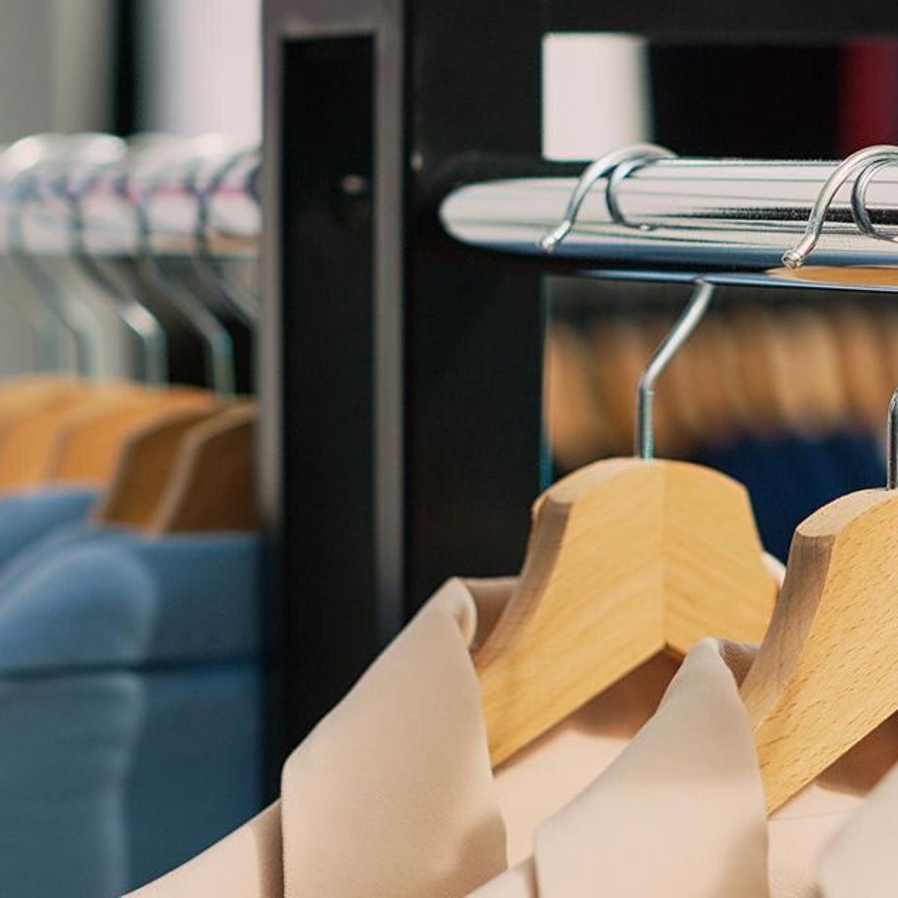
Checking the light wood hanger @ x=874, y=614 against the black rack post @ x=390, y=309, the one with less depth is the light wood hanger.
